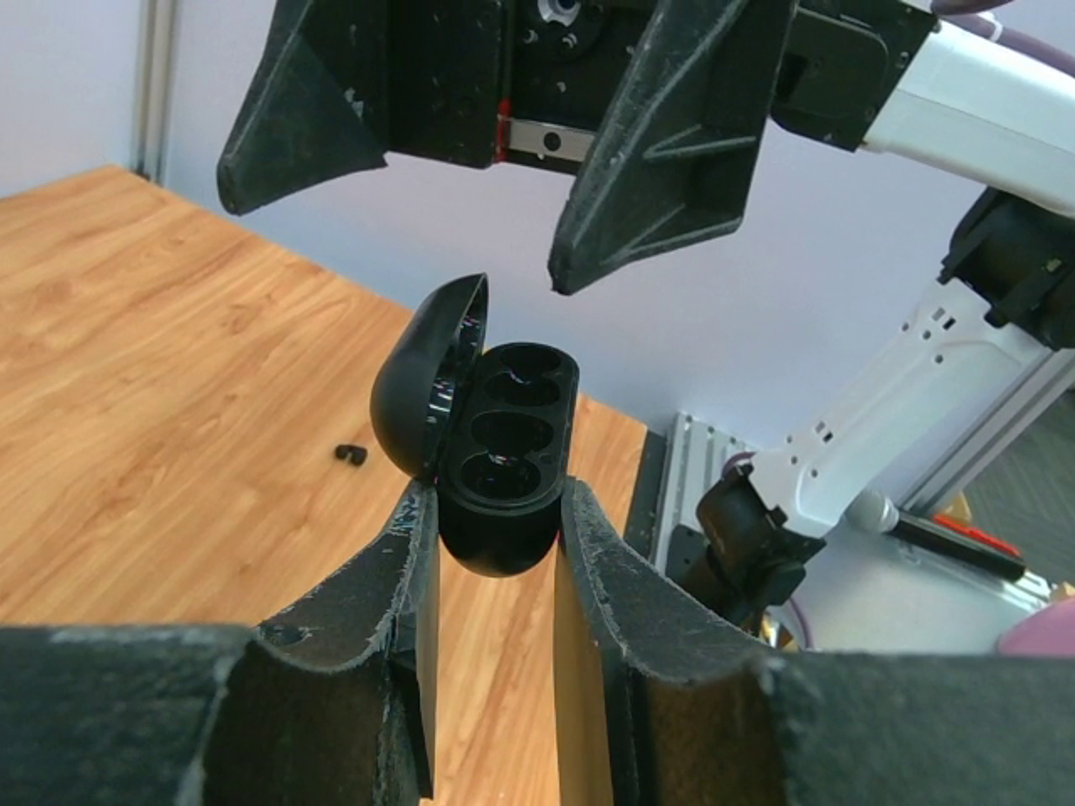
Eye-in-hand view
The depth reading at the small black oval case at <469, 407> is 0.144 meters.
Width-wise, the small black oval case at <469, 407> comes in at 0.041 meters.
